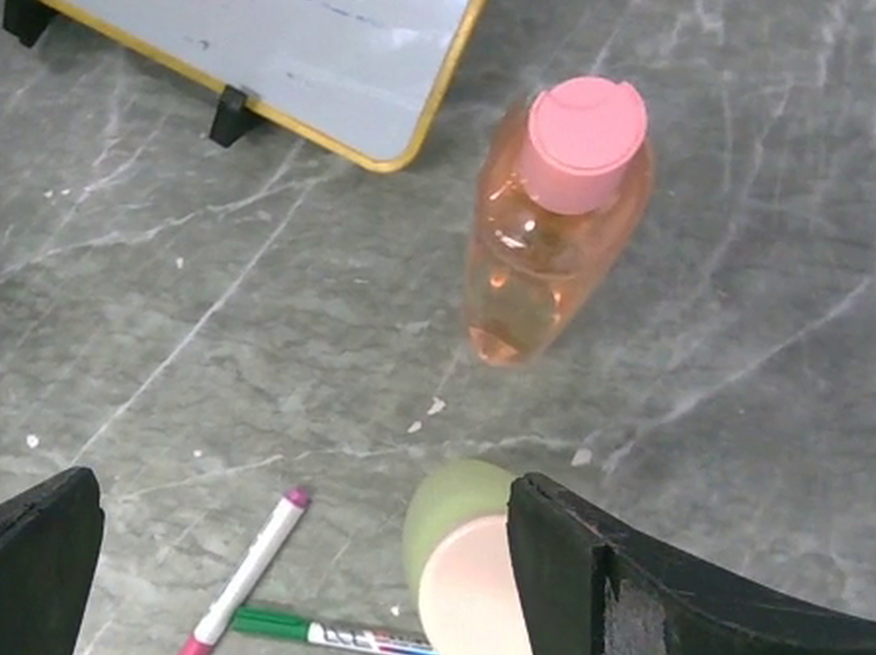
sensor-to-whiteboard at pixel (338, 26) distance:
378mm.
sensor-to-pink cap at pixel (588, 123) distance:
205mm.
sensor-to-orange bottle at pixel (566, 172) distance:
205mm.
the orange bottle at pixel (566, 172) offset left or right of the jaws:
Right by 66mm.
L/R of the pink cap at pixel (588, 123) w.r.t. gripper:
Right.
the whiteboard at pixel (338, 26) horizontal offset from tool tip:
Right by 5mm.
